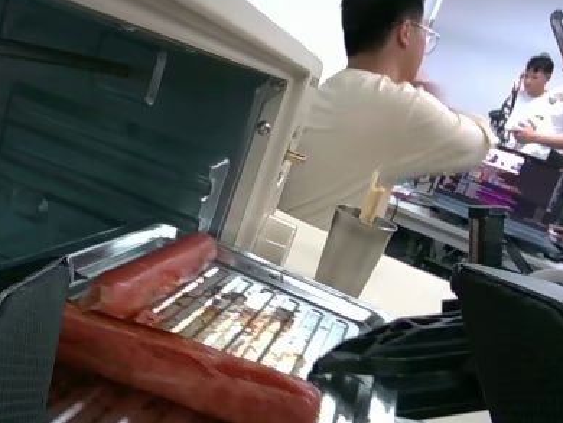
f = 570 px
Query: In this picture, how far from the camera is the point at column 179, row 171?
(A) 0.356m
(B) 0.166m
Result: A
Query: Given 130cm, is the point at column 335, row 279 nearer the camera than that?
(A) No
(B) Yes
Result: B
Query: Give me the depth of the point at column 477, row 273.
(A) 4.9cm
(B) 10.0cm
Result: B
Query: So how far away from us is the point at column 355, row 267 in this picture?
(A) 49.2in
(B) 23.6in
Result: B
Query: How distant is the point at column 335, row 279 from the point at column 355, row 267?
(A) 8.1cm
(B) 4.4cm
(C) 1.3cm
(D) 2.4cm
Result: D
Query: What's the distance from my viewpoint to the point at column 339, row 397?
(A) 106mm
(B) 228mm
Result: B
